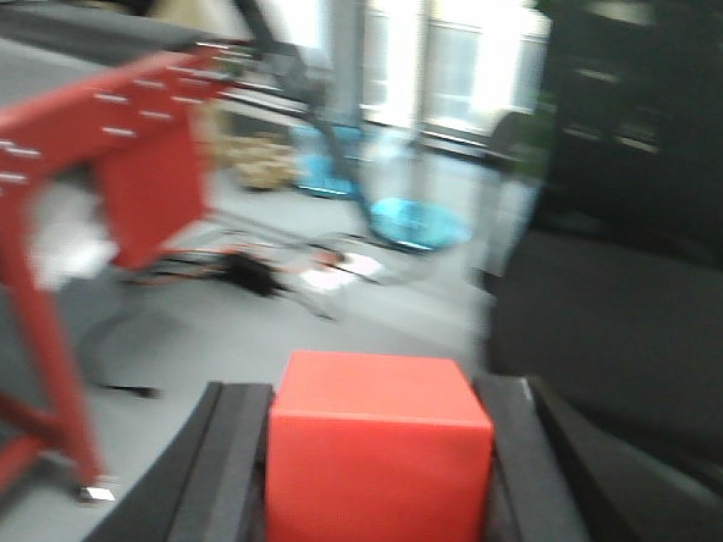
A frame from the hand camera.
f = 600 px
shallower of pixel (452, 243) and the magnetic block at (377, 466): the magnetic block at (377, 466)
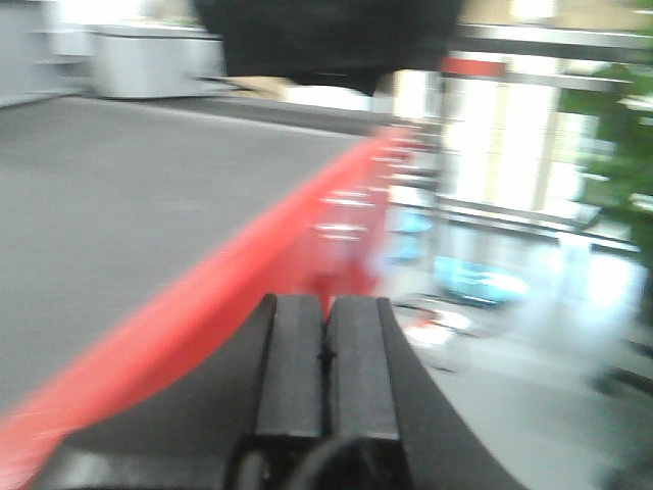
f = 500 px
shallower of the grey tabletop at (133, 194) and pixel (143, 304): pixel (143, 304)
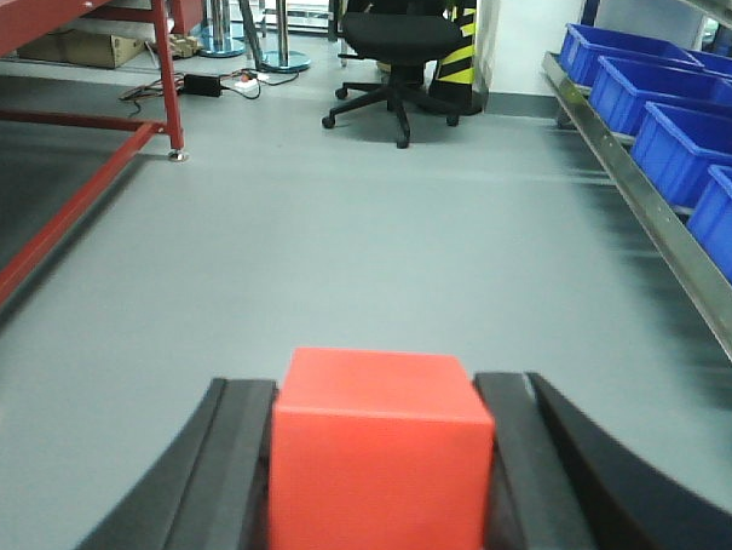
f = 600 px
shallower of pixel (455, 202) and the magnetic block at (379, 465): the magnetic block at (379, 465)
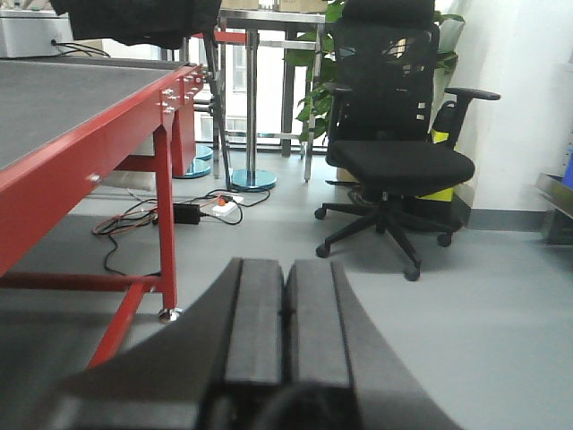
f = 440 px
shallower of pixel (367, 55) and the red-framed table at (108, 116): the red-framed table at (108, 116)
